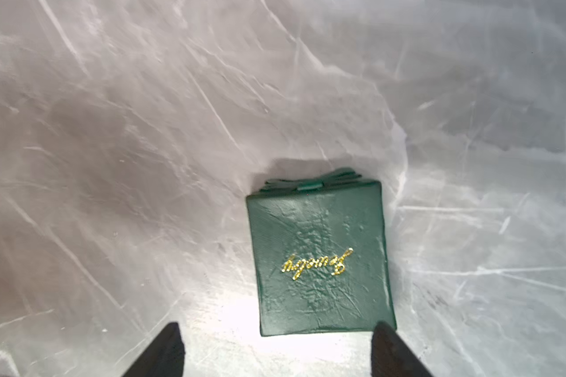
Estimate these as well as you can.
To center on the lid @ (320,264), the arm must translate right.
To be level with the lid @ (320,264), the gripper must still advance eight centimetres.
